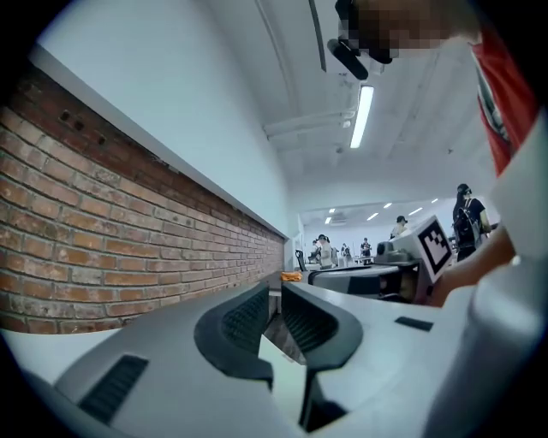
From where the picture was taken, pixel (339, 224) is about 5.03 m away.
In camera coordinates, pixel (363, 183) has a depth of 2.78 m.
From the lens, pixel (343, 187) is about 2.91 m away.
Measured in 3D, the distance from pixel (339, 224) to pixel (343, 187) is 2.55 m.
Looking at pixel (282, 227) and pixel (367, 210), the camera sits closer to pixel (282, 227).
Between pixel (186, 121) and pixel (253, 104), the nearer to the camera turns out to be pixel (186, 121).
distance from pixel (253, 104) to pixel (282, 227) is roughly 1.96 m
